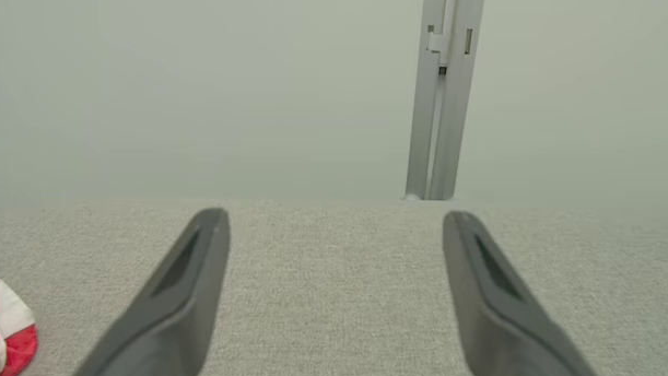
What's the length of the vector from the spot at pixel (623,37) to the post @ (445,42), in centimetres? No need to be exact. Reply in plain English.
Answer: From the spot at pixel (623,37) to the post @ (445,42) it is 26 cm.
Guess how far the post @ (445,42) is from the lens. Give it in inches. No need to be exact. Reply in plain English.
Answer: The post @ (445,42) lies at roughly 31 in from the camera.
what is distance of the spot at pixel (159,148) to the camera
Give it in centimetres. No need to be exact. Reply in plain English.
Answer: The spot at pixel (159,148) is at a depth of 83 cm.
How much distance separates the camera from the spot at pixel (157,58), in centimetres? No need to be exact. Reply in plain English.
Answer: Along the camera's viewing axis, the spot at pixel (157,58) is 78 cm out.
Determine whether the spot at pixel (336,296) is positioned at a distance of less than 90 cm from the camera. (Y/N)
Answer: Y
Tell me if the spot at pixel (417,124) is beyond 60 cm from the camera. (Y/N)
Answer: Y
